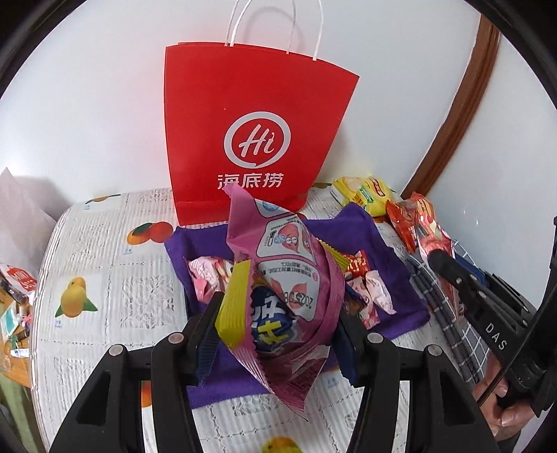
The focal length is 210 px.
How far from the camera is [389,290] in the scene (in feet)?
1.04

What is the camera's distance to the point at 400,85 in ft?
1.03

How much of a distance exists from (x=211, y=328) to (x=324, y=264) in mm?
61

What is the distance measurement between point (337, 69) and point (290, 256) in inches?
9.28

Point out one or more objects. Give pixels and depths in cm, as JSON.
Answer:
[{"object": "yellow-edged packet", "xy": [231, 306], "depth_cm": 8.3}, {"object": "purple cloth", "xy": [381, 245], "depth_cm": 34.9}, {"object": "fruit-print cover", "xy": [104, 279], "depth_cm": 23.3}, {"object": "red paper bag", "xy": [257, 131], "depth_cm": 23.3}, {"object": "large pink snack bag", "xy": [296, 279], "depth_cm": 9.0}]

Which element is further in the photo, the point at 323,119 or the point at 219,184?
the point at 219,184

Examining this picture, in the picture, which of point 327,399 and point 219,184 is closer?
point 327,399

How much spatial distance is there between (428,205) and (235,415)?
59.1 centimetres

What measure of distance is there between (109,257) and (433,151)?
2.778 feet

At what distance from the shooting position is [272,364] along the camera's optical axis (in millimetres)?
89

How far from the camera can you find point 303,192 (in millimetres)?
354

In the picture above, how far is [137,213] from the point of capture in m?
0.33

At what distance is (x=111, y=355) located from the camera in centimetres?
5.6

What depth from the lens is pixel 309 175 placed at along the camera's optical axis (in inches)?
12.69

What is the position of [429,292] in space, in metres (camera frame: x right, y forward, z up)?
(0.292, 0.318, -0.095)

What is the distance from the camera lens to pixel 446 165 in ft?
1.60

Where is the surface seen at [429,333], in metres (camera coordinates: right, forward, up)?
(0.274, 0.278, -0.162)

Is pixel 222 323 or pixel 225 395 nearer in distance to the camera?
pixel 222 323
